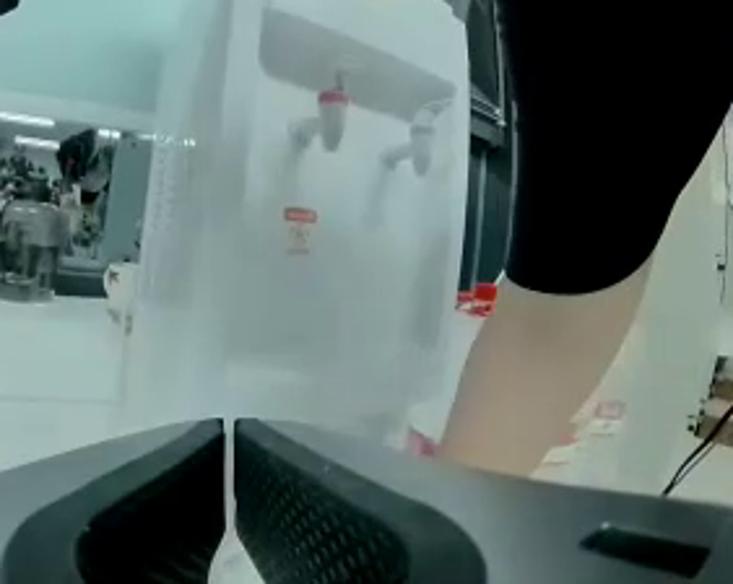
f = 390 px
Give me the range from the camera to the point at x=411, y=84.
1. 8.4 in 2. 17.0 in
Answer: 2. 17.0 in
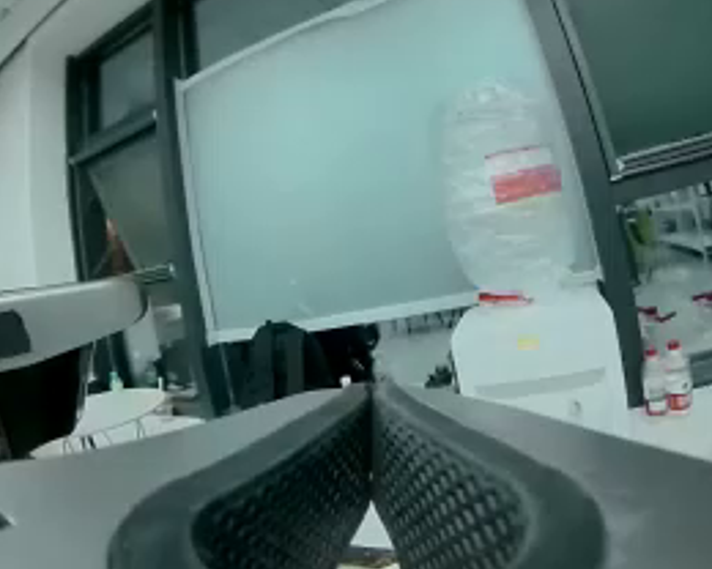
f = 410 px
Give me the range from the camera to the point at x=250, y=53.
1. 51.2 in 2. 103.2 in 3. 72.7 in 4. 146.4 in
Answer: 3. 72.7 in
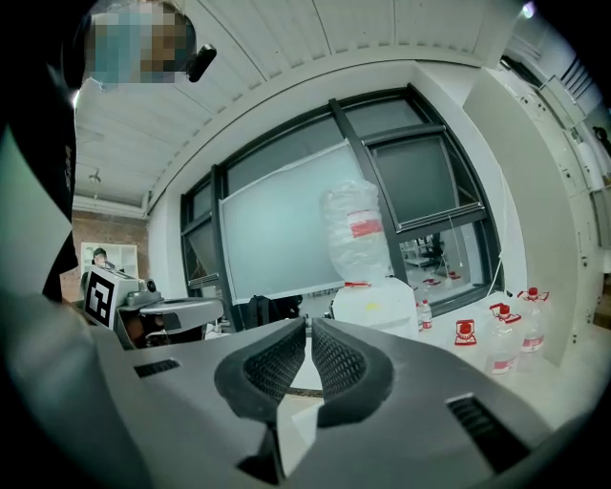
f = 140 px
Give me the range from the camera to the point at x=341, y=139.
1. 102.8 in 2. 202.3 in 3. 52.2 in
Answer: 3. 52.2 in
